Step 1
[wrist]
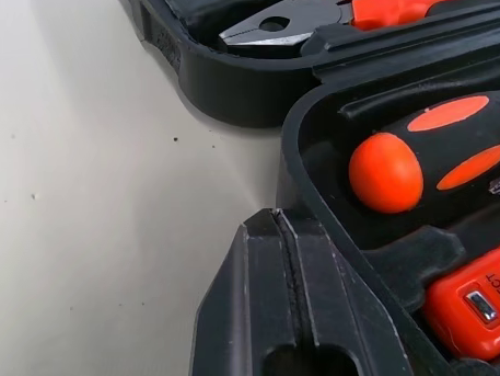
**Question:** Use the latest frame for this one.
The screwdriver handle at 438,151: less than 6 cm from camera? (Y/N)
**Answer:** N.

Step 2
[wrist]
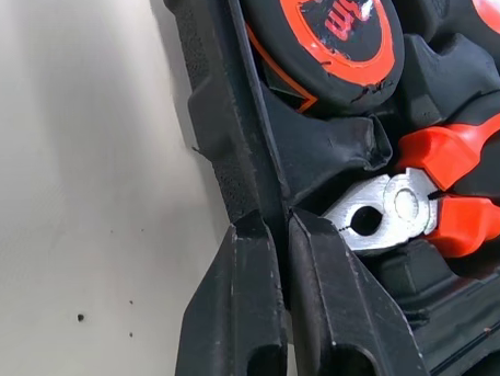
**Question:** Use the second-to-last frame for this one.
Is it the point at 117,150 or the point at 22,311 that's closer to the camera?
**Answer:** The point at 22,311, it seems.

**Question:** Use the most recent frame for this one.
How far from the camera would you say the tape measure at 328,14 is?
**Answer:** Approximately 11.0 cm.

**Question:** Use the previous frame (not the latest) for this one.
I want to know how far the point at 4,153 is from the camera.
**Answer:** Estimated at 13.6 cm.

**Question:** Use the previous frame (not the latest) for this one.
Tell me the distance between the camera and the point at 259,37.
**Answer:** 14.7 cm from the camera.

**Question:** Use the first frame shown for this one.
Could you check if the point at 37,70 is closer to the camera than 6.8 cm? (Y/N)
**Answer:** N.

